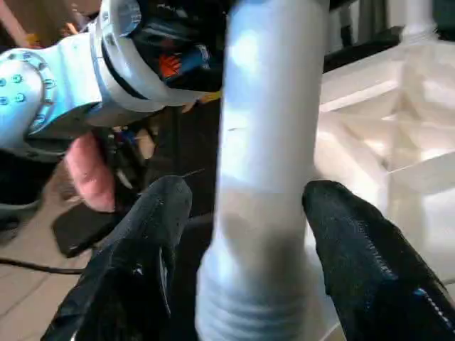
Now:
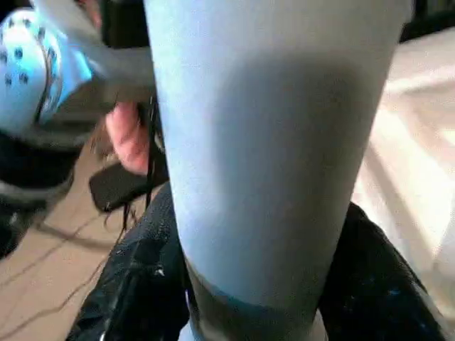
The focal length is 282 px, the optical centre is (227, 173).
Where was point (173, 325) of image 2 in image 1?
on the gripper
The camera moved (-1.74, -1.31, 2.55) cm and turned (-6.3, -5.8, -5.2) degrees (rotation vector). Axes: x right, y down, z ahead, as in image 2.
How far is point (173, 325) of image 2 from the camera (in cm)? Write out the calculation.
Match in image 1: it moves with the camera, so can't triangulate
Estimated depth ≈ 7.0 cm
